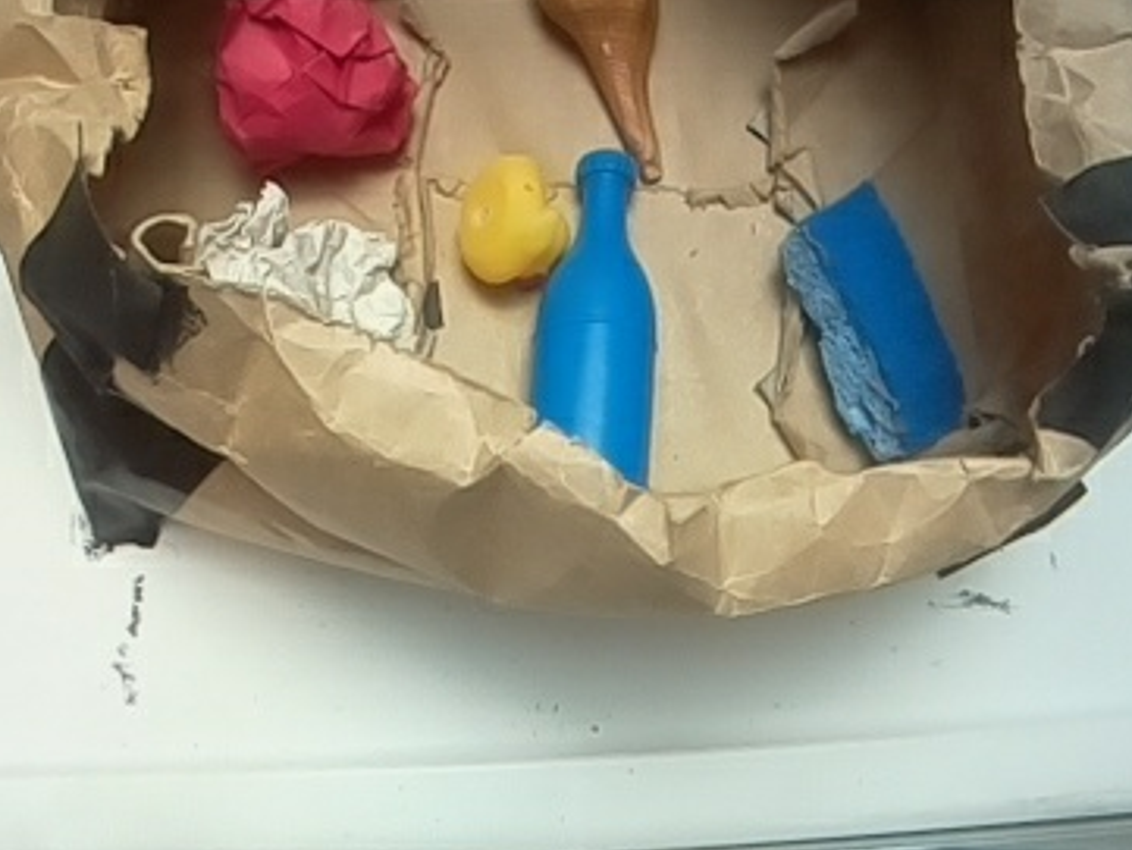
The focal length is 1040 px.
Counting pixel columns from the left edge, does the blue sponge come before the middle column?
no

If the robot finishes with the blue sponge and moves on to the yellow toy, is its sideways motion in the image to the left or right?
left

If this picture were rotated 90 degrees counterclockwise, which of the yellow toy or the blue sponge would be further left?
the yellow toy

